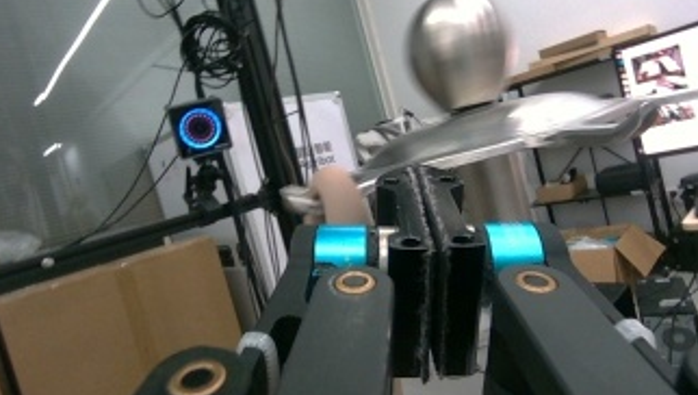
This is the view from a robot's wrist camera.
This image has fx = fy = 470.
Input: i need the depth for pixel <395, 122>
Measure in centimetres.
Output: 301.7 cm
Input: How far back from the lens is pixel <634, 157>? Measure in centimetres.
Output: 262.6 cm
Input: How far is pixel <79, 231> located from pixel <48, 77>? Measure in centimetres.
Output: 78.6 cm
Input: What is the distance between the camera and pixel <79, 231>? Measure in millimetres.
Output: 2391 mm
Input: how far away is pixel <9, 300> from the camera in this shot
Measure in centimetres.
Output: 151.0 cm
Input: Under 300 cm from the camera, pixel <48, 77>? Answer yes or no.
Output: Yes
